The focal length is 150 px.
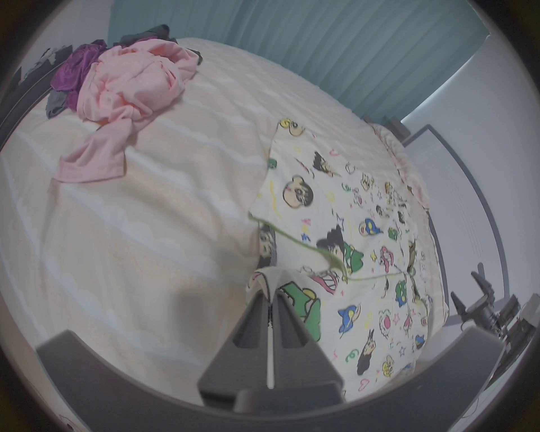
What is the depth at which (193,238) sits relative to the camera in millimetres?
115

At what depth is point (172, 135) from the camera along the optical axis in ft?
0.503

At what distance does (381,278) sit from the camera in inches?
7.55

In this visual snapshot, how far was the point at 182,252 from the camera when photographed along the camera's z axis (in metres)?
0.107

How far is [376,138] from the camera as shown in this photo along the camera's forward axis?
803mm

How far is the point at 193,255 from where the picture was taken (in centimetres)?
11.0

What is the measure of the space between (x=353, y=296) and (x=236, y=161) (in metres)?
0.227

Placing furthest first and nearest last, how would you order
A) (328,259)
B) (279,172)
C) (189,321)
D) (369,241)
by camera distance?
(369,241) → (279,172) → (328,259) → (189,321)

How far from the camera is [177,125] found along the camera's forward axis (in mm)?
163

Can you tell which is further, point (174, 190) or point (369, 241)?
point (369, 241)

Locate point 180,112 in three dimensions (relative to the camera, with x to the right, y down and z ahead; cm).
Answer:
(-13.8, -16.1, 17.4)

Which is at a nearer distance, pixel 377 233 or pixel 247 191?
pixel 247 191

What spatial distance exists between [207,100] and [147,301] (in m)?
0.304

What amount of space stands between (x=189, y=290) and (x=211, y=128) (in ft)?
0.673

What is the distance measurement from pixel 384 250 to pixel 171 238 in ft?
1.040

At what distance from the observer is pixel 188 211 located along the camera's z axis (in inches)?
4.84

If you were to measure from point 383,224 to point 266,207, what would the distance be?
268 mm

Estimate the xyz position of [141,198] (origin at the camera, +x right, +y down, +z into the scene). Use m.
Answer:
(-0.119, -0.016, 0.107)

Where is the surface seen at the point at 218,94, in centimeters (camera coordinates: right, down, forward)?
(-10.0, -24.2, 22.9)

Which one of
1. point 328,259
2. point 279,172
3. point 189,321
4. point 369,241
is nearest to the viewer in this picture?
point 189,321

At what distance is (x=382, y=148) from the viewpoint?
72.1 centimetres

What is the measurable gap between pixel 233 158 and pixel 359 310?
256 millimetres

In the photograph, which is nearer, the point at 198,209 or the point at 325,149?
the point at 198,209
